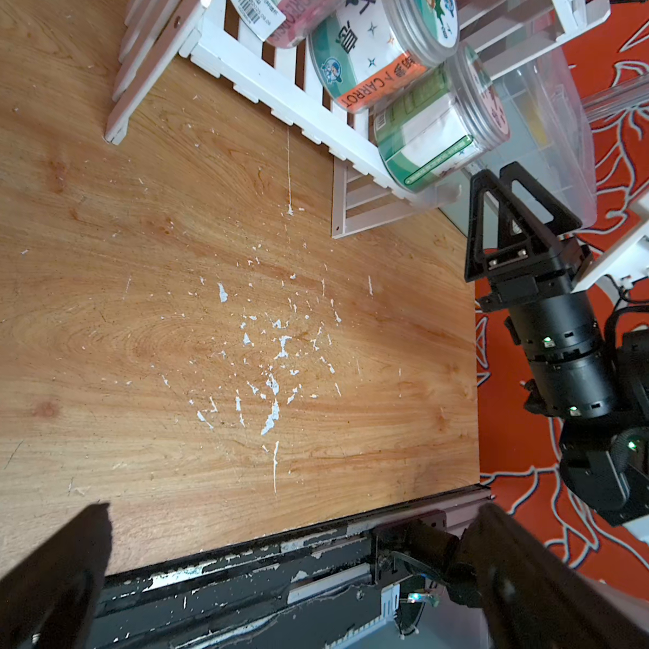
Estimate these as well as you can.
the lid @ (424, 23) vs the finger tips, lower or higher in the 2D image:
higher
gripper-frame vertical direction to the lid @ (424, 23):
up
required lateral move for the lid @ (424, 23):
right
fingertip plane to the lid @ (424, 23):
24 cm
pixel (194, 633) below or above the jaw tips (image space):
below
